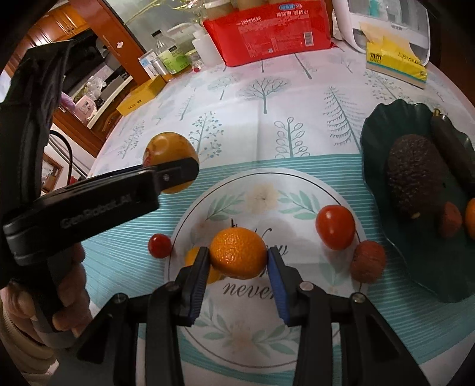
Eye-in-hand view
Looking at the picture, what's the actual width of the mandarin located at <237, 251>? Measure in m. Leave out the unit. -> 0.036
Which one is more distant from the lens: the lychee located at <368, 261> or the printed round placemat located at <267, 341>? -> printed round placemat
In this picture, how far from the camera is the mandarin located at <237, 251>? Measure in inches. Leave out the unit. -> 4.2
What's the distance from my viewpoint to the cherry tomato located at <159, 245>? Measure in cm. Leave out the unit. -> 17.6
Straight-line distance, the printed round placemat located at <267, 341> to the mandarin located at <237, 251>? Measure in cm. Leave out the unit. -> 9.3
